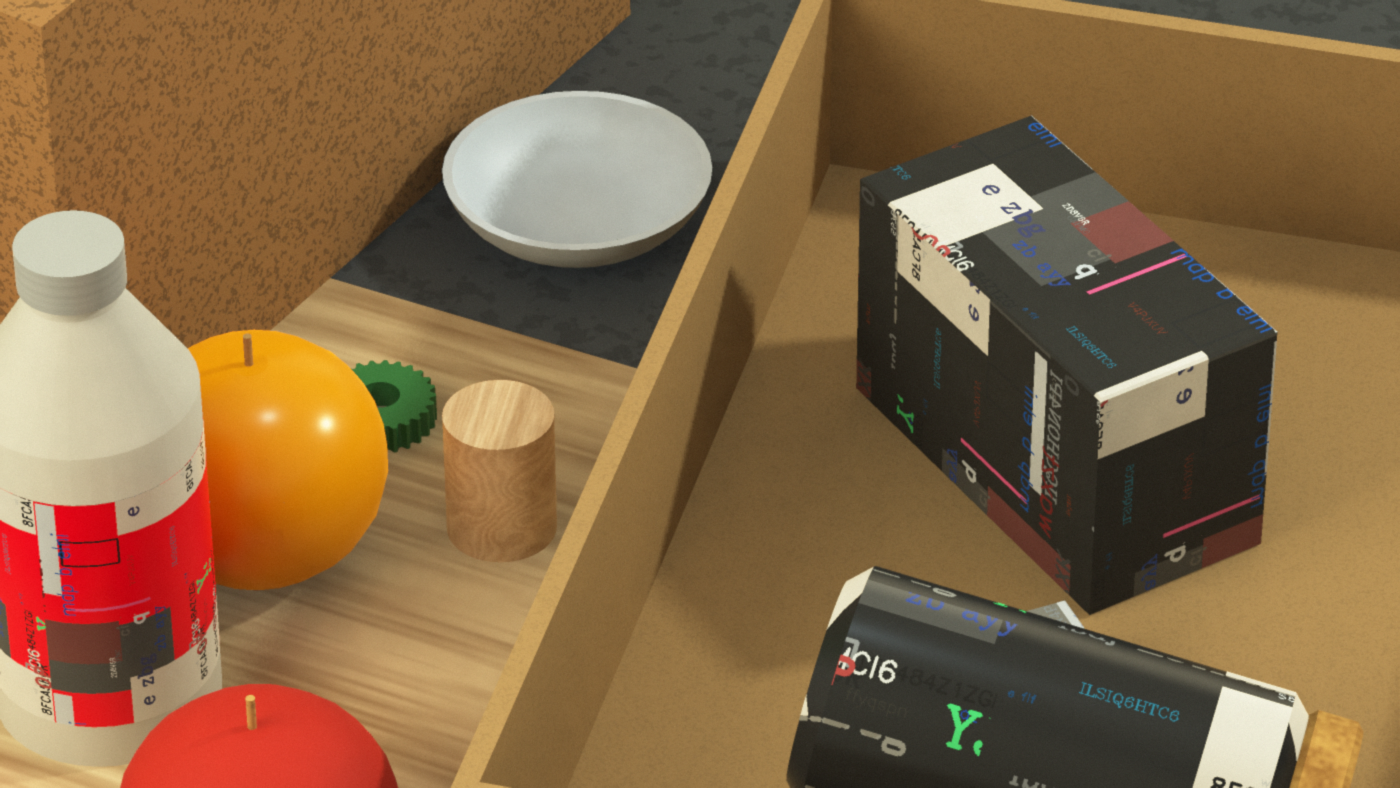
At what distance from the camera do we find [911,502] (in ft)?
5.477

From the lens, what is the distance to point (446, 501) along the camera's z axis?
5.429 feet

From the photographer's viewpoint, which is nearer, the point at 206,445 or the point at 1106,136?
the point at 206,445

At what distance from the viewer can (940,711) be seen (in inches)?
57.59

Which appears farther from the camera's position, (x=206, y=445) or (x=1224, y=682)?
(x=206, y=445)

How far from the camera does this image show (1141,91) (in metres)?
1.754

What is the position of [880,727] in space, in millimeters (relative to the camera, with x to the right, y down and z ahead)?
(47, 87, 1464)

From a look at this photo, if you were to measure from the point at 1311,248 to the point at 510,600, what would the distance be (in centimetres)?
30.0

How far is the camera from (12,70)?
159.0 centimetres

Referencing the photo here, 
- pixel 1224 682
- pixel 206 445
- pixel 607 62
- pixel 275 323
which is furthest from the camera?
pixel 607 62

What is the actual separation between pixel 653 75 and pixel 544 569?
0.256 metres

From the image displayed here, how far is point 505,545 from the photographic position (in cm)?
164.9

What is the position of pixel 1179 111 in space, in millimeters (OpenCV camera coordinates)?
(151, -89, 1755)

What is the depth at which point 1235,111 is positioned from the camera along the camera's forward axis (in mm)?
1750

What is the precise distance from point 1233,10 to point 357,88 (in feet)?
1.054

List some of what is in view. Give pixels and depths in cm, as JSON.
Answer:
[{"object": "bowl", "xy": [577, 177], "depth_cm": 179.9}, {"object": "box", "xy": [1064, 362], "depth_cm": 159.1}]

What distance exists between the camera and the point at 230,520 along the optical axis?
1.600m

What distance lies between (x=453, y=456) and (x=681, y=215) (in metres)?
0.153
